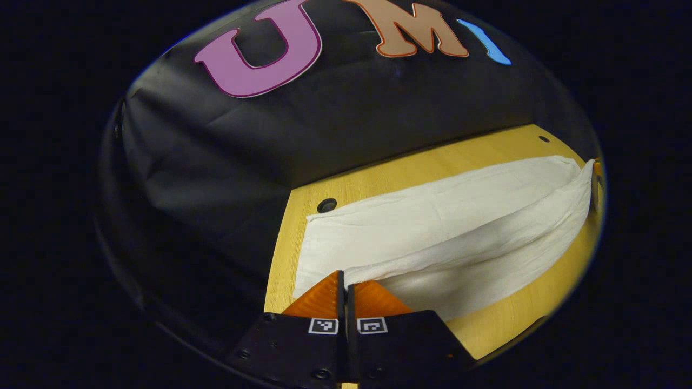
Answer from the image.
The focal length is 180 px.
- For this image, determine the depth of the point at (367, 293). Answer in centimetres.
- 9.9 centimetres
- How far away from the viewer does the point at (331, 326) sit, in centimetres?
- 5.9 centimetres
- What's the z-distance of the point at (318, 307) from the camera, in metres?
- 0.082 metres
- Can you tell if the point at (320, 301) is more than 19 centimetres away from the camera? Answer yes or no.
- no
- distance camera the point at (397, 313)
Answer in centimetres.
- 7.3 centimetres
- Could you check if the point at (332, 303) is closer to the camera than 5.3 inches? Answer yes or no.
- yes
